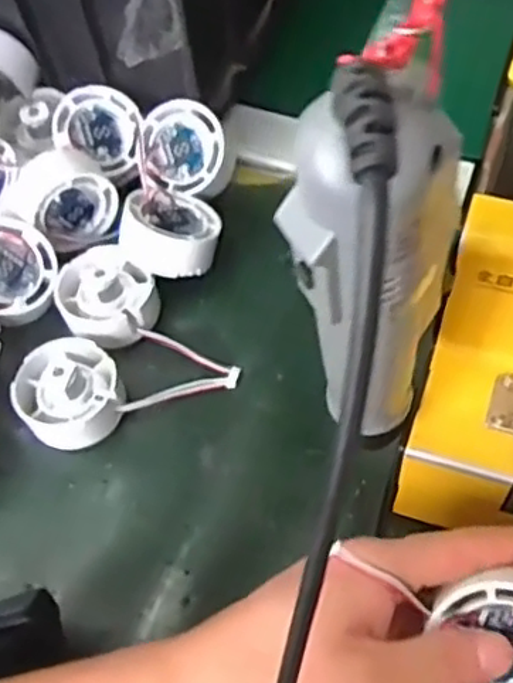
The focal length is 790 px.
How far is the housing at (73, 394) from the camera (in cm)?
41.5
